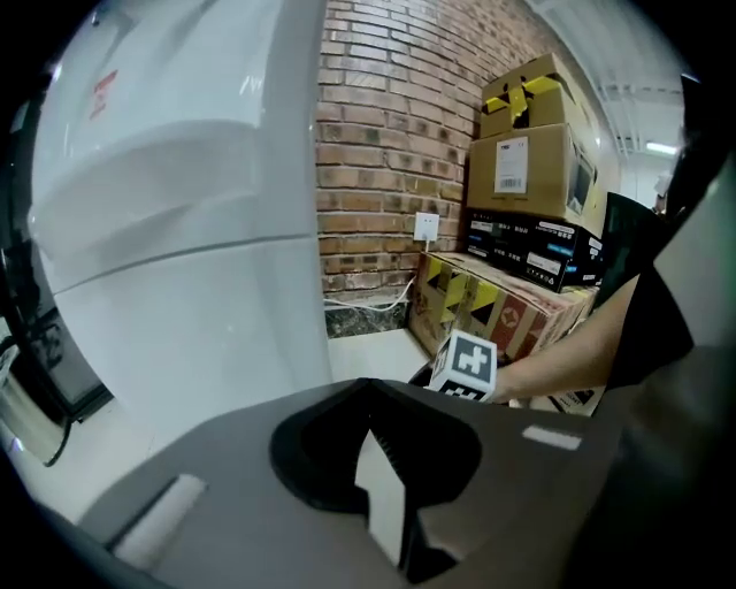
farther of the point at (504, 287) and the point at (484, 227): the point at (484, 227)
lens-to-point at (436, 190) distance: 47.9 cm
the point at (398, 299) to the point at (436, 190) dist: 38.3 cm
the point at (398, 299) depth value: 59.7 cm
